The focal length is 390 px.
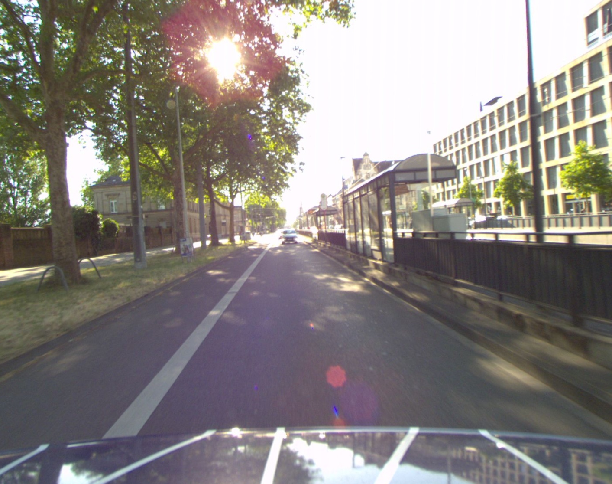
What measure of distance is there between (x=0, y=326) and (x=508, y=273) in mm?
8345

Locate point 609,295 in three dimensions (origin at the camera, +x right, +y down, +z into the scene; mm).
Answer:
(2699, 477, 3738)

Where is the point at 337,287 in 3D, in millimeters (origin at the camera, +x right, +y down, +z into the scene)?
(783, 1205, 10614)

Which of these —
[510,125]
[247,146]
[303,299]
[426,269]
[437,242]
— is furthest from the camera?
[510,125]

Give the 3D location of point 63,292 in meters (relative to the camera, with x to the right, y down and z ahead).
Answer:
(-6.59, 1.37, 10.31)

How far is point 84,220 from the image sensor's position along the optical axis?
28.9 metres

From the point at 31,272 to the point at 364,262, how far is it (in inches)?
654

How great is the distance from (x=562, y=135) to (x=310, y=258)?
47543 millimetres

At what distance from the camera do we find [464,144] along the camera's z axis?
7782 cm

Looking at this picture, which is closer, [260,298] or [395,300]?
[395,300]

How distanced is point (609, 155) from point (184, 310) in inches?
2049

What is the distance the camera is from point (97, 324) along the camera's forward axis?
6.72 m

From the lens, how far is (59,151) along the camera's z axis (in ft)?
33.8

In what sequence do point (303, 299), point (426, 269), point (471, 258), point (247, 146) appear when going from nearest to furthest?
1. point (471, 258)
2. point (426, 269)
3. point (303, 299)
4. point (247, 146)

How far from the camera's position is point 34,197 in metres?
38.0

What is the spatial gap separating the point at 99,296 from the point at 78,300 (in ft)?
1.63

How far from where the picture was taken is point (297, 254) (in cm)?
2357

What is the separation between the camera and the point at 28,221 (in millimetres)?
38784

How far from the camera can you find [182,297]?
9.85 metres

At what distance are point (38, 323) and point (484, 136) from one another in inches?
2953

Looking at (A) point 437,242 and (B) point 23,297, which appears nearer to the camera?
(A) point 437,242

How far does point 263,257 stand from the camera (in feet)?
72.6

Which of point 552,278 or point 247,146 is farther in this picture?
point 247,146
